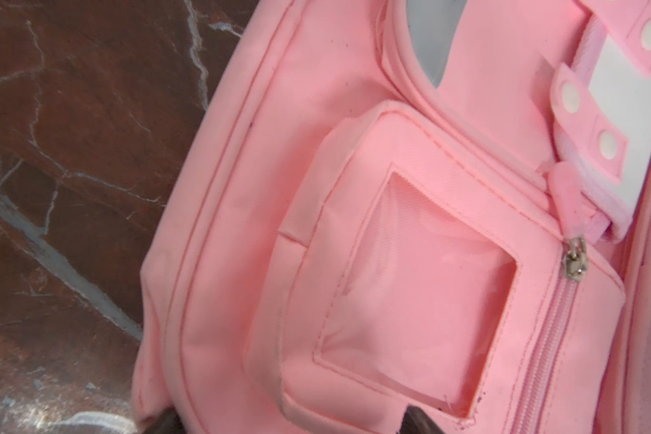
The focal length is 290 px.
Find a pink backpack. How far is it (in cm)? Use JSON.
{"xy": [429, 238], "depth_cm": 11.3}
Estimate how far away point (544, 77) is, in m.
0.133
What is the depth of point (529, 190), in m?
0.120
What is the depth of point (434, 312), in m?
0.117
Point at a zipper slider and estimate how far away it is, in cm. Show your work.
Pixel: (564, 177)
Opposite edges: (560, 162), (581, 279)
Size in pixels = √((581 - 560)² + (279 - 162)²) = 119 px
Real size ≈ 4.8 cm
Distance from the camera = focal length × real size / size in pixels = 290 × 4.8 / 119 = 11.7 cm
